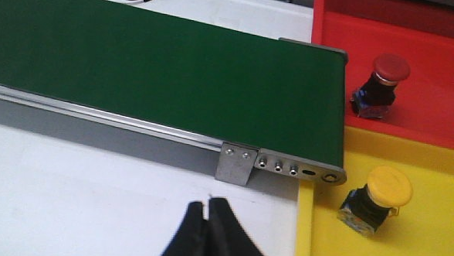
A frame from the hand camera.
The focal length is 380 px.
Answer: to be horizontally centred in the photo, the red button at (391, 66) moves left.
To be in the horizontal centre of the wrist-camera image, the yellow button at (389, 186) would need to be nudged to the left.
